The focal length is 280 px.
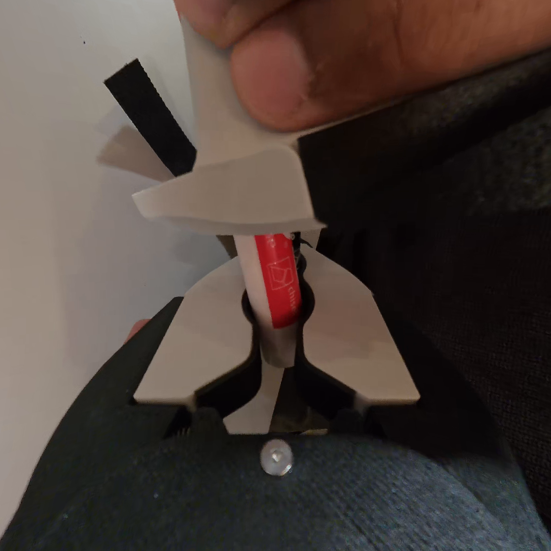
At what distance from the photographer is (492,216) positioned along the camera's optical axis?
224mm

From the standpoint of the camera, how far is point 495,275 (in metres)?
0.217

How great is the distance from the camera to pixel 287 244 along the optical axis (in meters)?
0.082

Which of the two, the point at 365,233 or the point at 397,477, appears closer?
the point at 397,477

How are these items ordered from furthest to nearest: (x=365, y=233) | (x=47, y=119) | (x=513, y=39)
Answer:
(x=365, y=233), (x=47, y=119), (x=513, y=39)

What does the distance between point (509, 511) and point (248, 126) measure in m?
0.080

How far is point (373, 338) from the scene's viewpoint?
79mm

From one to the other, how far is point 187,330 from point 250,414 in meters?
0.146

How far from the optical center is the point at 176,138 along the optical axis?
151 mm

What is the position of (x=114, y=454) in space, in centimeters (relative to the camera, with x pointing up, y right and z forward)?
(-3.5, -3.1, 5.6)

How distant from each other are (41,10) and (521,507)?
227 mm

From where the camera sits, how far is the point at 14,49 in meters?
0.119

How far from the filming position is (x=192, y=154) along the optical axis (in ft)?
0.519

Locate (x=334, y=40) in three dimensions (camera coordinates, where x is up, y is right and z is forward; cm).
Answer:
(2.9, 0.7, 3.3)

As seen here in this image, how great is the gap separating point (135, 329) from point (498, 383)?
264 millimetres

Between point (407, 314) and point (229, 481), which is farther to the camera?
point (407, 314)

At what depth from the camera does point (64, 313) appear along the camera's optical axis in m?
0.138

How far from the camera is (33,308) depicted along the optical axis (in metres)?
0.132

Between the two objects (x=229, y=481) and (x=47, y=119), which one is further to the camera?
(x=47, y=119)

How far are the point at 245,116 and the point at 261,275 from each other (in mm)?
46

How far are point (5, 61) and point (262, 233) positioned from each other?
0.152 meters

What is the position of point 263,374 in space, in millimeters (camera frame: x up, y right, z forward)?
(-72, -8, 204)

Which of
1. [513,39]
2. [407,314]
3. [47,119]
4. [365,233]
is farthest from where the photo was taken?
[365,233]
